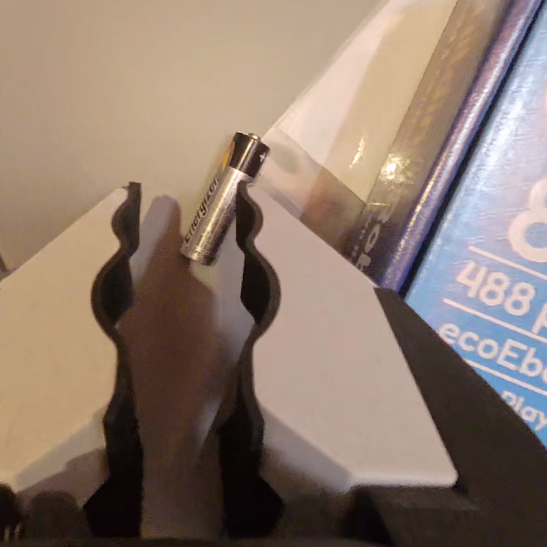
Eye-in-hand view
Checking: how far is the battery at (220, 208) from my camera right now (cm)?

approximately 17.7 centimeters

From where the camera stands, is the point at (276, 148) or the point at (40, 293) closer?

the point at (40, 293)

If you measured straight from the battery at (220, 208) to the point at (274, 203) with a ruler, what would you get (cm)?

approximately 5.9 centimeters

